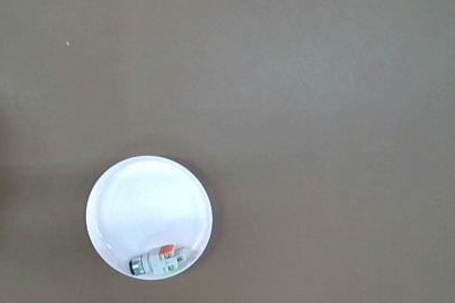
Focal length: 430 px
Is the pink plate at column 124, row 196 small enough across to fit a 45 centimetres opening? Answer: yes
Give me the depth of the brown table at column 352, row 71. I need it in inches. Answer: 23.6 inches
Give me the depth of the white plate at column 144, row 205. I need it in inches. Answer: 25.0 inches
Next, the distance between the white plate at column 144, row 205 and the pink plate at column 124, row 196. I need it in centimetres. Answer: 3.2 centimetres
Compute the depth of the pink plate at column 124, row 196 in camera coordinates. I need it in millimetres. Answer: 632 millimetres
